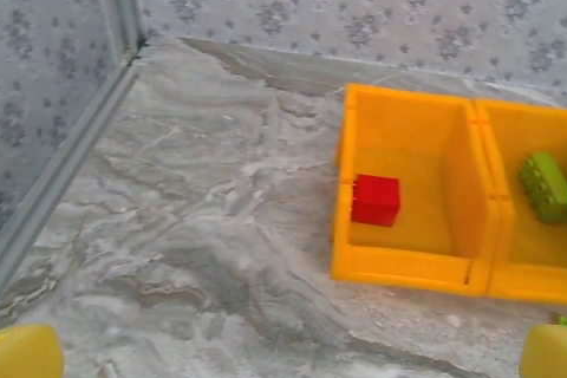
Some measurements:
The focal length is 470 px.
1. Work out how far the orange bin at x=417, y=139 is from the camera's viewpoint.
about 18.4 inches
2. Work out how far the lime green lego at x=549, y=190 is from the camera's viewpoint.
about 16.7 inches
3. Sideways move to line up with the orange bin at x=417, y=139, please.
right by 5.1 inches
4. Where does the lime green lego at x=549, y=190 sit, left or right, with respect to the gripper?
right
